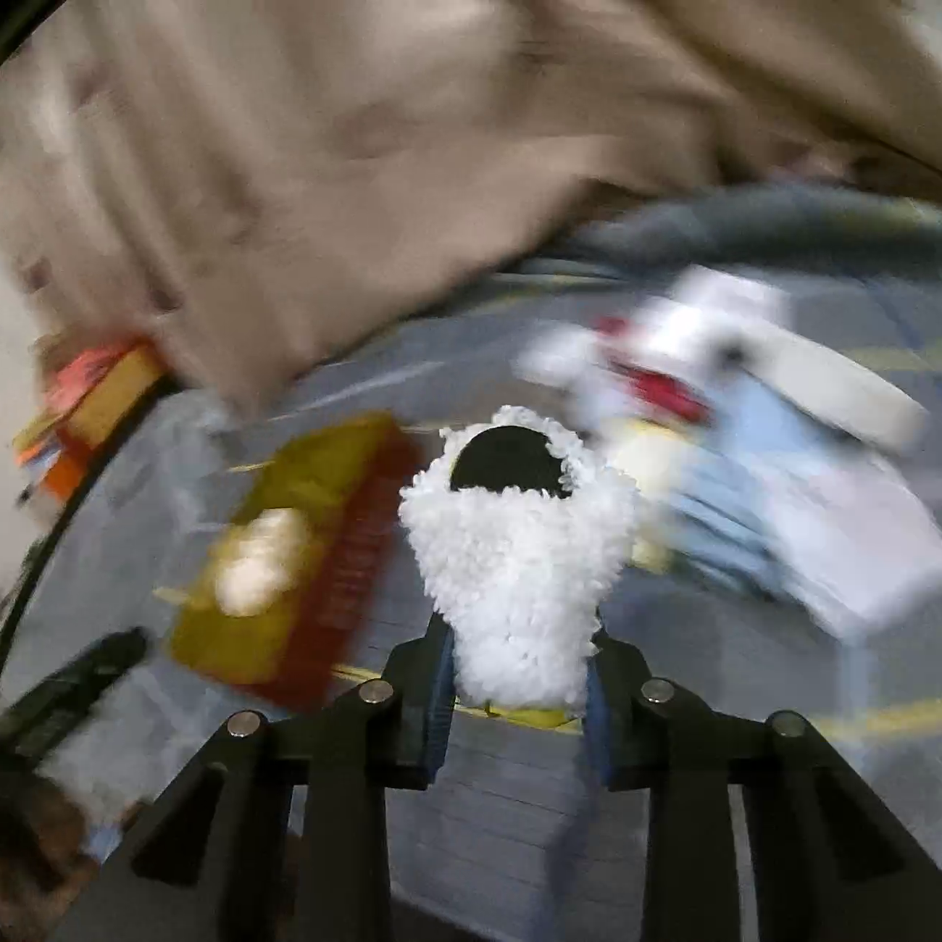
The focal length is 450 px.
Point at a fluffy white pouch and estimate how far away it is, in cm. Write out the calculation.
Pixel: (519, 551)
Opposite edges: (404, 528), (609, 591)
Size in pixels = sqrt((609 - 404)^2 + (591 - 528)^2) = 214 px
True size: about 5.3 cm
Distance from the camera = focal length * true size / size in pixels = 450 * 5.3 / 214 = 11.1 cm
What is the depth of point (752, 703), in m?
0.139
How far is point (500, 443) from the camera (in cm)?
12.1
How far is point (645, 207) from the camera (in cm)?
38.6
